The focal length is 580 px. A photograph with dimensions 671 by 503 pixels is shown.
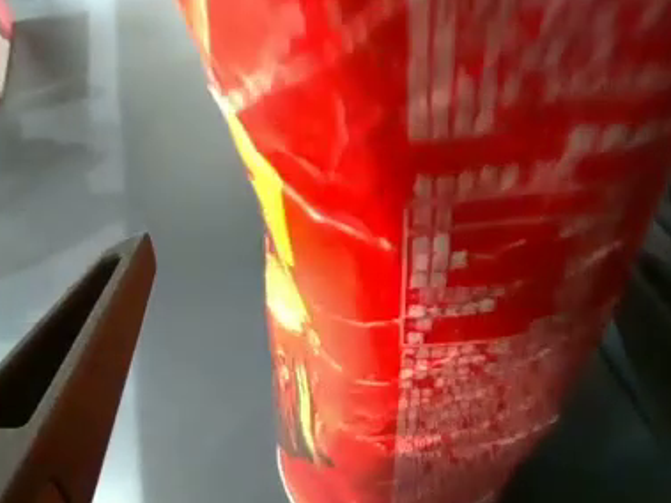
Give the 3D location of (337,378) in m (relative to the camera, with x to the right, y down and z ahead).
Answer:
(0.000, 0.018, 0.082)

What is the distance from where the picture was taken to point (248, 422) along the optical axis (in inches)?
7.37

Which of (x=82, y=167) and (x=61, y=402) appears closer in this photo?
(x=61, y=402)

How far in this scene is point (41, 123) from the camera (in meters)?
0.30

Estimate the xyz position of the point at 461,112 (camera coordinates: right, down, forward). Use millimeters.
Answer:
(11, -12, 52)

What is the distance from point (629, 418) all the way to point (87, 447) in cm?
15.8

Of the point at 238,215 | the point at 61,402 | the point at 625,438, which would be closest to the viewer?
the point at 61,402

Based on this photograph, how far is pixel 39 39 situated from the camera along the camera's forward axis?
0.35 metres

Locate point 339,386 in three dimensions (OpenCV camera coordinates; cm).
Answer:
(0.1, 2.0, 8.4)

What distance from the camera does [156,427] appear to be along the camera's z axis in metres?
0.19

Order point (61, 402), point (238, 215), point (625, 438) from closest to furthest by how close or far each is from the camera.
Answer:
point (61, 402) → point (625, 438) → point (238, 215)

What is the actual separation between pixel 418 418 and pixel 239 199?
0.602 ft

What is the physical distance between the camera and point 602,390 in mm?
183

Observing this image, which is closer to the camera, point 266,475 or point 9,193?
point 266,475

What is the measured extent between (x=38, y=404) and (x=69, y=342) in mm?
12

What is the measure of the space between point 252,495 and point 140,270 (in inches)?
3.63

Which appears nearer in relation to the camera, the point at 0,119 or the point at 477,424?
the point at 477,424

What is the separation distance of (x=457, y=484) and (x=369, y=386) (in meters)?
0.04

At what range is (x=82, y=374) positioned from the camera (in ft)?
0.29

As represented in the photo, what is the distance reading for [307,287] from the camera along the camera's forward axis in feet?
0.24

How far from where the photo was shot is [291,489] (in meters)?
0.16

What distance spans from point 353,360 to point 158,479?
5.06 inches

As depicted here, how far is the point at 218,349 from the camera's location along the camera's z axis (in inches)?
8.12
